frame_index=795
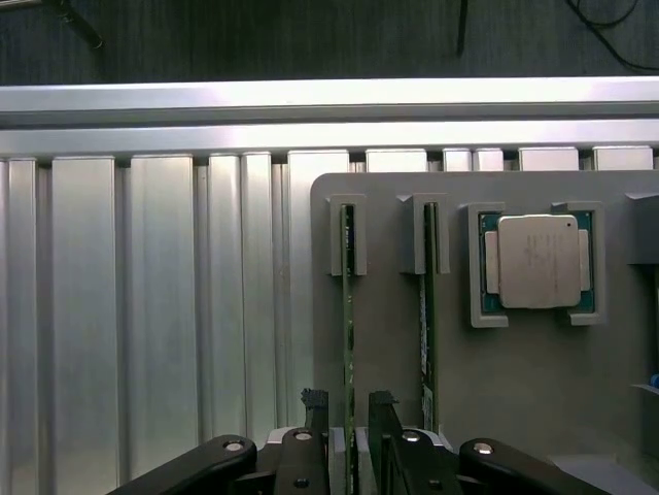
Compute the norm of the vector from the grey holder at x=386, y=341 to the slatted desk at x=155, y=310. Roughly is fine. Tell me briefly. 116 mm or so.
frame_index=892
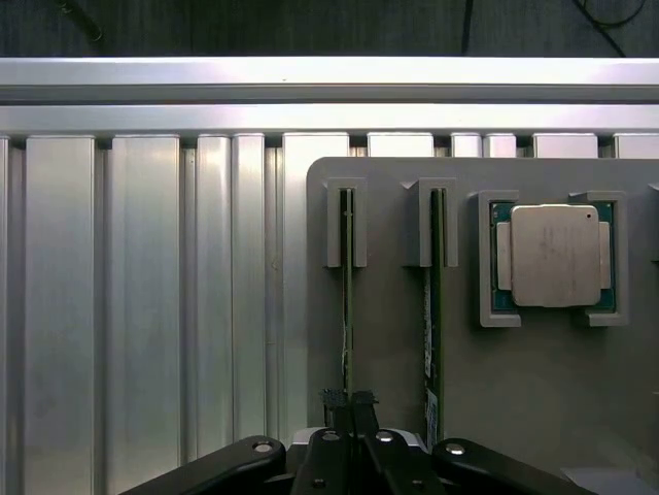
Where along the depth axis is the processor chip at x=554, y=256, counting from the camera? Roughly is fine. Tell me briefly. Maybe 169 mm.
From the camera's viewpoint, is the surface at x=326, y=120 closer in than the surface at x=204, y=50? Yes
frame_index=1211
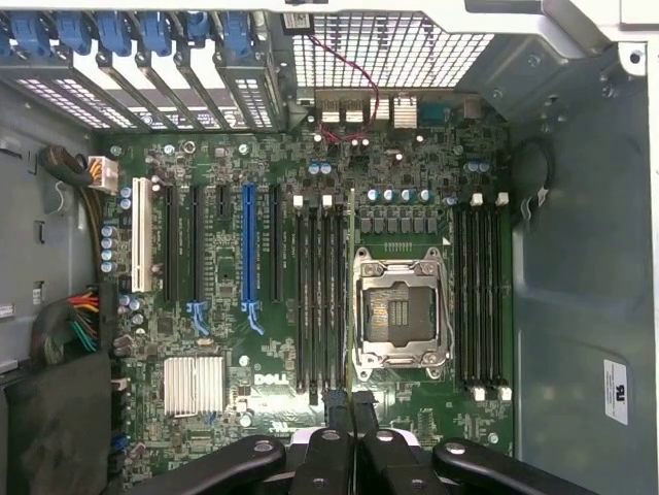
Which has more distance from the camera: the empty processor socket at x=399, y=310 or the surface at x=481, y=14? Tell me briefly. That would be the empty processor socket at x=399, y=310.
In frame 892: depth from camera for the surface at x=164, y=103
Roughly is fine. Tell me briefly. That's 192 mm.
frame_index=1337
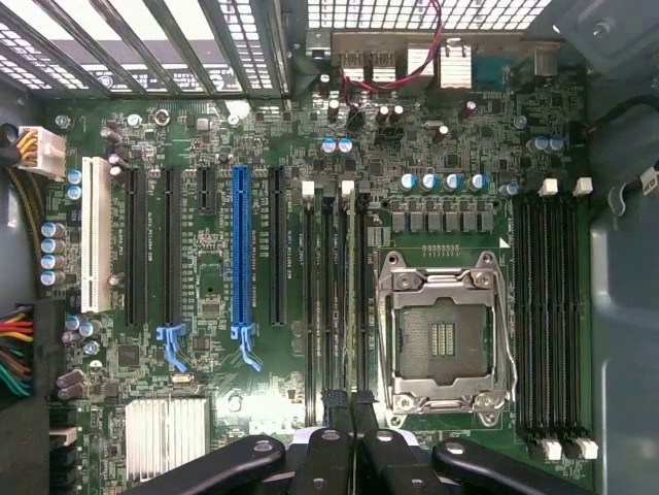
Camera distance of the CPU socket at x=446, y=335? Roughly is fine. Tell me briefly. 237 mm.
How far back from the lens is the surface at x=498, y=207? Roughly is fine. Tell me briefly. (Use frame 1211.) About 317 mm.
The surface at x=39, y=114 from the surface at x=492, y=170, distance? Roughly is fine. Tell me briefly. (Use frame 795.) roughly 233 mm
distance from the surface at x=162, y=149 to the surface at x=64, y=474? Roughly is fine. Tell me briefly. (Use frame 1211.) 231 mm or so.
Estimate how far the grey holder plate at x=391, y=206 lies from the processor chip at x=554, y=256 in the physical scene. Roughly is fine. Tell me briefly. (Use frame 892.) It comes to 71 mm.
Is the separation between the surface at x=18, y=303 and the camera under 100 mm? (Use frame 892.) No
